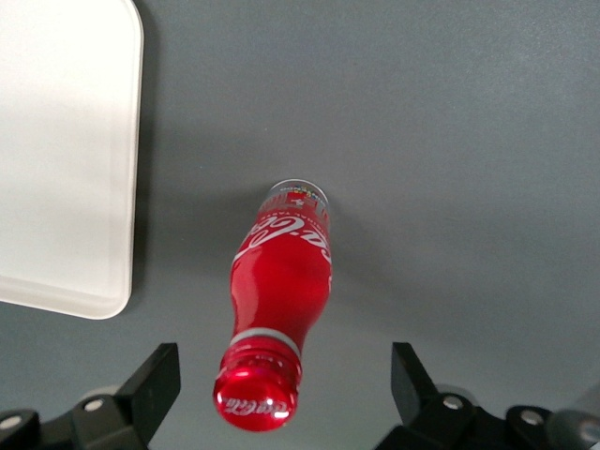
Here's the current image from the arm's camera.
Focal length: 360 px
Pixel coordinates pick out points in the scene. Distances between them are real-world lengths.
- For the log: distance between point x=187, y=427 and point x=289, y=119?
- 33.4 cm
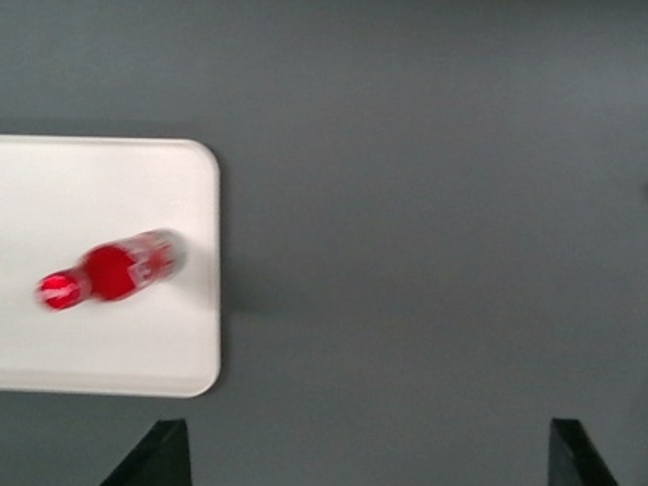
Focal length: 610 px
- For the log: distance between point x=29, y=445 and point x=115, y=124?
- 36.6 cm
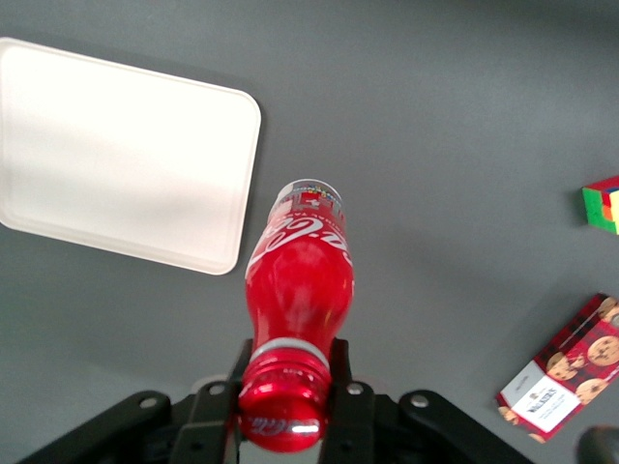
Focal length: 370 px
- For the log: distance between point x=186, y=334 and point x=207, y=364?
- 6.4 cm
